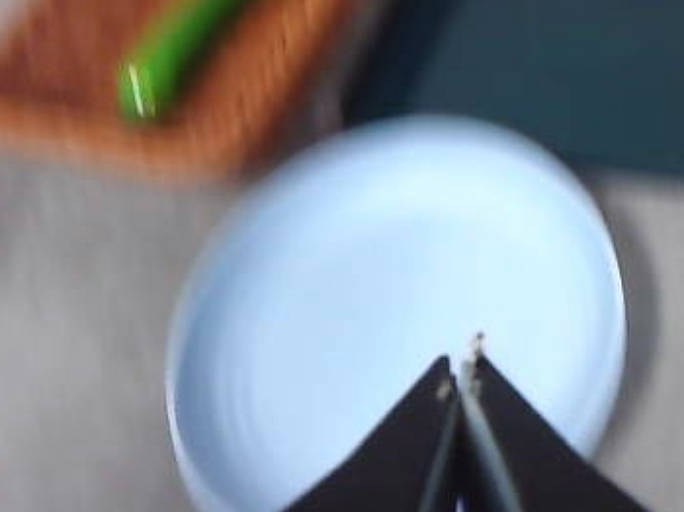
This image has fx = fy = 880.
Which way the green pepper at column 157, row 69 moves to reach the brown wicker basket at column 40, row 94, left or right in the image: left.
In the image, the sideways direction away from the blue plate at column 413, row 235 for the gripper is right.
